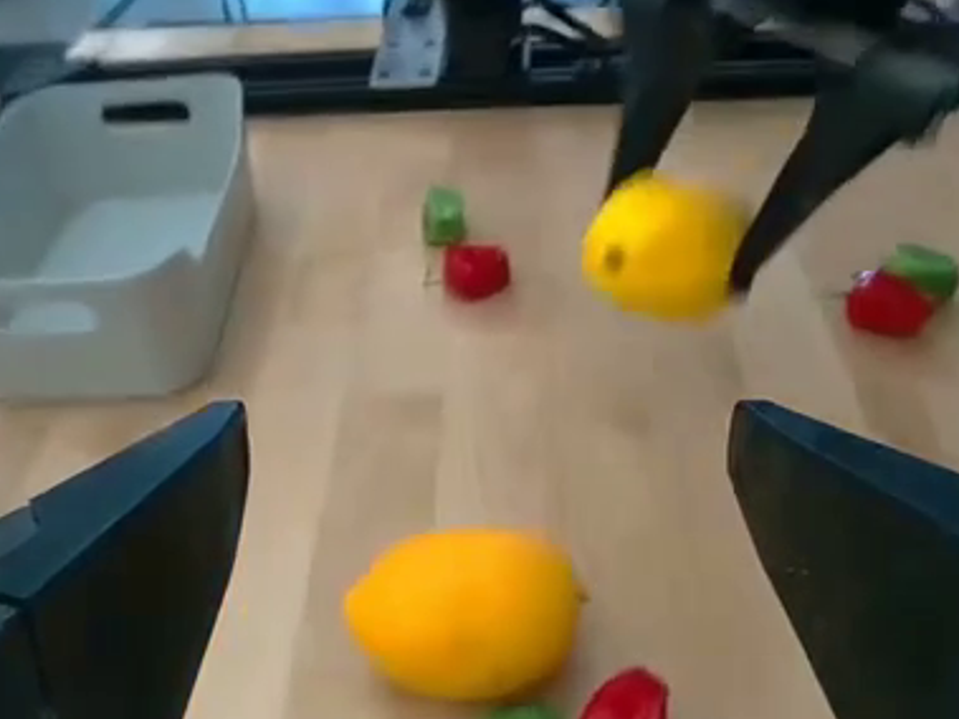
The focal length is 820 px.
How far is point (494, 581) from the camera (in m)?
0.257
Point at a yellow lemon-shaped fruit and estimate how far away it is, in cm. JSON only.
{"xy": [464, 601], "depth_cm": 25.4}
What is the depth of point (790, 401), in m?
0.371
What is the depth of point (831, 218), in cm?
47.1
